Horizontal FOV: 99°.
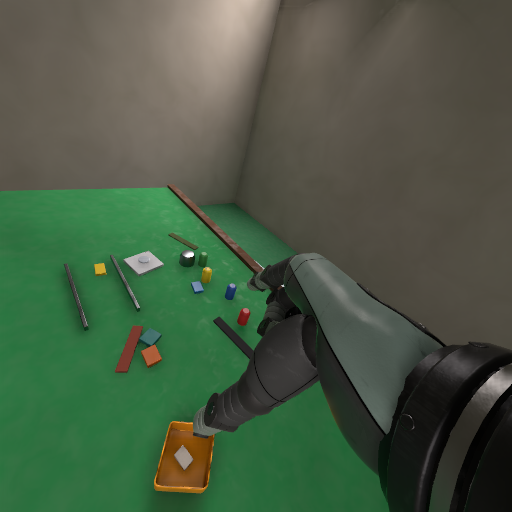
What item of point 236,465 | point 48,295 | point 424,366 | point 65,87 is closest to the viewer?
point 424,366

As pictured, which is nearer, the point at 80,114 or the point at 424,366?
the point at 424,366

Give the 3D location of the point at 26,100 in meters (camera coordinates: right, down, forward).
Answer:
(-1.720, -1.165, 1.637)

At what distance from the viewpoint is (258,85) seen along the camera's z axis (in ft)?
8.935

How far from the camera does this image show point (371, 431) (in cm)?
6.0

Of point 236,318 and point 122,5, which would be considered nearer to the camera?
point 236,318

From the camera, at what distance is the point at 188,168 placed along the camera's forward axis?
109.42 inches

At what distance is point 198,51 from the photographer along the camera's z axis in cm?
213.1

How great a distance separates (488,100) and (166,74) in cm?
257.7

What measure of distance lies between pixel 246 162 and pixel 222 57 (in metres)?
1.192

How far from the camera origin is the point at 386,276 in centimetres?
217.7

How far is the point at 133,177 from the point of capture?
2.428 meters

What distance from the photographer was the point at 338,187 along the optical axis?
2325mm

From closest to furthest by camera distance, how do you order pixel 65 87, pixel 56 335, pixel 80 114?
pixel 56 335, pixel 65 87, pixel 80 114

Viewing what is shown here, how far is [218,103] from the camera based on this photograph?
254.3cm

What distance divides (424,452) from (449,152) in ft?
7.554

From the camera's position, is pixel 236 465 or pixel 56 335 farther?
pixel 56 335

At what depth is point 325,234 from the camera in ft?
8.401

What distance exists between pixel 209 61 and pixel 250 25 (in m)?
0.592

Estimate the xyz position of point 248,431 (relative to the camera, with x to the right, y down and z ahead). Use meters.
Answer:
(-0.020, 0.472, 0.588)

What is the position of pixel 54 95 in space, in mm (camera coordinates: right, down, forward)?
(-1577, -1256, 1710)

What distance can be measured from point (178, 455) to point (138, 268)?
2.162ft

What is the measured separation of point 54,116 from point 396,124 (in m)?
2.827
